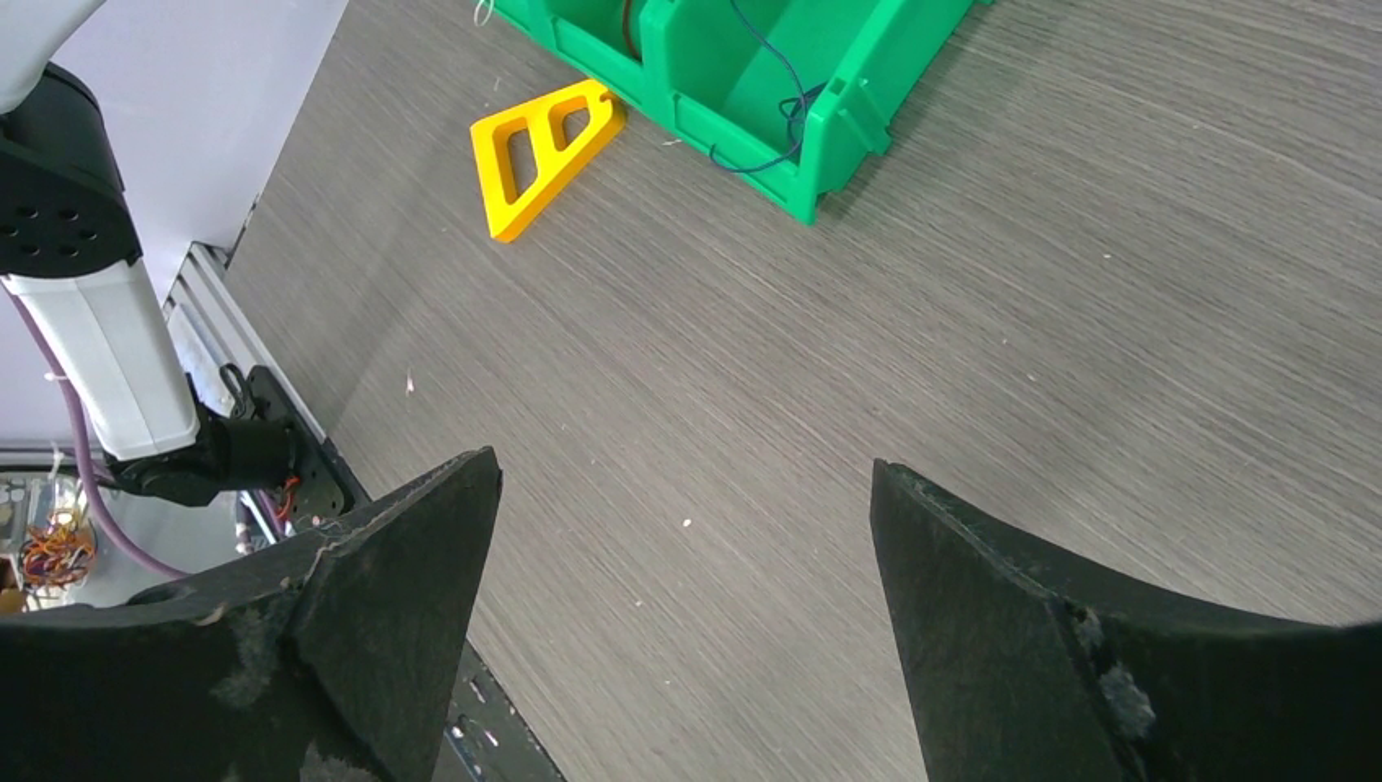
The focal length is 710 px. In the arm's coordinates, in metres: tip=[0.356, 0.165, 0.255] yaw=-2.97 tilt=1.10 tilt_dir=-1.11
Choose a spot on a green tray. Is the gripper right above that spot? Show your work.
Green tray: at (708, 85)
Where the gripper would land: (925, 484)
Offset right in the image ~ -0.108 m
Offset up in the image ~ 0.234 m
Image right, in the arm's axes = (cos(yaw), sin(yaw)) = (cos(-2.97), sin(-2.97)) = (-0.985, -0.171)
Image up, in the arm's axes = (-sin(yaw), cos(yaw)) = (0.171, -0.985)
Move = offset right * image right + offset up * image up = -0.108 * (-0.985, -0.171) + 0.234 * (0.171, -0.985) = (0.146, -0.212) m
Goal = tip + move = (0.356, 0.165) + (0.146, -0.212) = (0.502, -0.047) m
Distance to move = sqrt(0.146**2 + (-0.212)**2) = 0.257 m
Lined up (within 0.02 m)? 0.257 >= 0.02, so no
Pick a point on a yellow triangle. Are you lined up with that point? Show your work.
Yellow triangle: at (563, 153)
Where the gripper would land: (925, 484)
Offset right in the image ~ -0.225 m
Offset up in the image ~ 0.225 m
Image right, in the arm's axes = (cos(yaw), sin(yaw)) = (cos(-2.97), sin(-2.97)) = (-0.985, -0.171)
Image up, in the arm's axes = (-sin(yaw), cos(yaw)) = (0.171, -0.985)
Move = offset right * image right + offset up * image up = -0.225 * (-0.985, -0.171) + 0.225 * (0.171, -0.985) = (0.260, -0.183) m
Goal = tip + move = (0.356, 0.165) + (0.260, -0.183) = (0.616, -0.018) m
Distance to move = sqrt(0.260**2 + (-0.183)**2) = 0.318 m
Lined up (within 0.02 m)? 0.318 >= 0.02, so no
